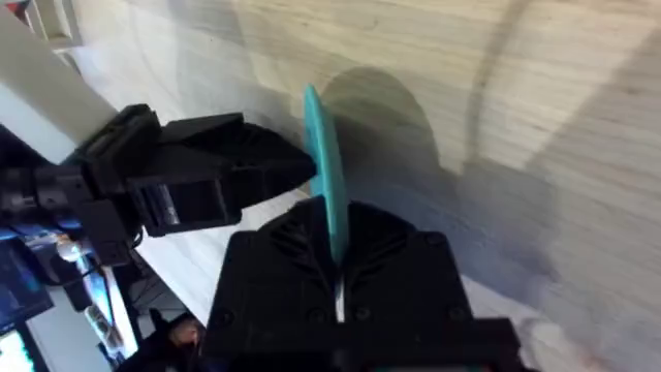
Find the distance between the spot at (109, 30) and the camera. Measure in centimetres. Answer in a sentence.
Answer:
Seen from the camera, the spot at (109, 30) lies at a depth of 41.6 centimetres.
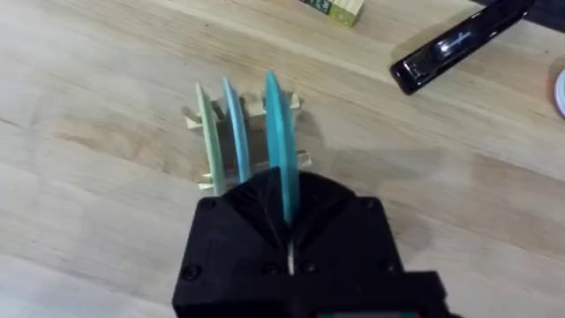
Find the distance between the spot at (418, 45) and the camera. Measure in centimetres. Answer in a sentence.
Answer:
Seen from the camera, the spot at (418, 45) lies at a depth of 39.3 centimetres.
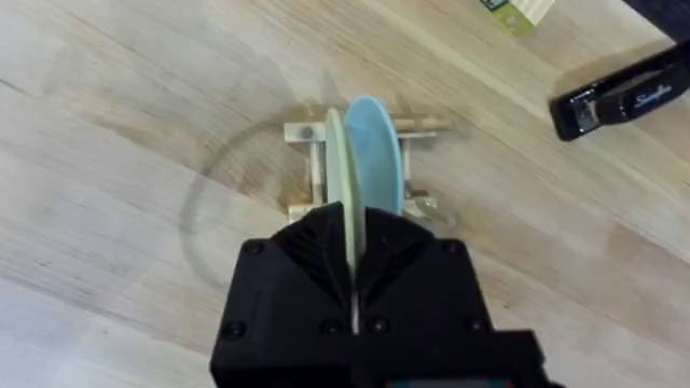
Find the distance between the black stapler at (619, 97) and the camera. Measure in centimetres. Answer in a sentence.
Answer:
Seen from the camera, the black stapler at (619, 97) lies at a depth of 31.2 centimetres.
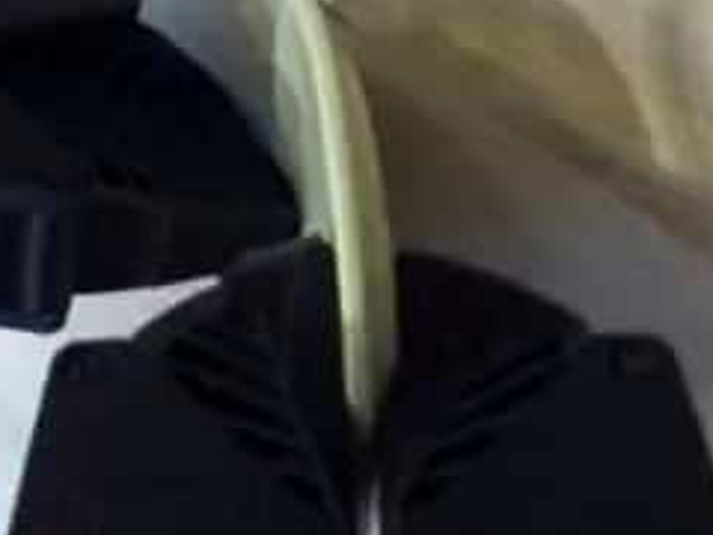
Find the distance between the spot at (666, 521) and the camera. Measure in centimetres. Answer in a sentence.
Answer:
Seen from the camera, the spot at (666, 521) lies at a depth of 12.2 centimetres.
